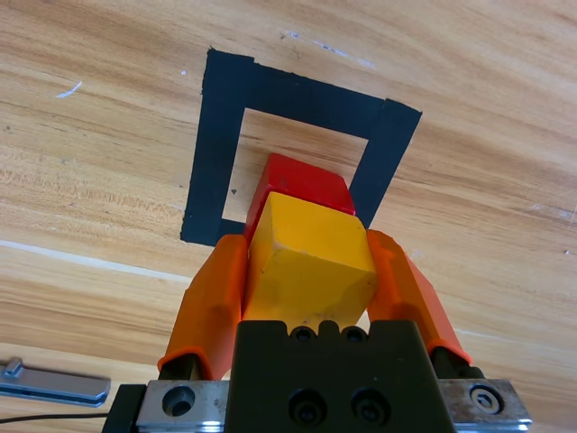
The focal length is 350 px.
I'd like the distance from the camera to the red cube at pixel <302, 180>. 0.16 m
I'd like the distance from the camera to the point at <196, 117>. 0.17 m
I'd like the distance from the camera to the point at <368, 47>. 0.15 m
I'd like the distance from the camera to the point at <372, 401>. 0.07 m
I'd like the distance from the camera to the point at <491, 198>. 0.19 m
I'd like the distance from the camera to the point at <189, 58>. 0.15 m
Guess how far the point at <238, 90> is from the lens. 0.16 m
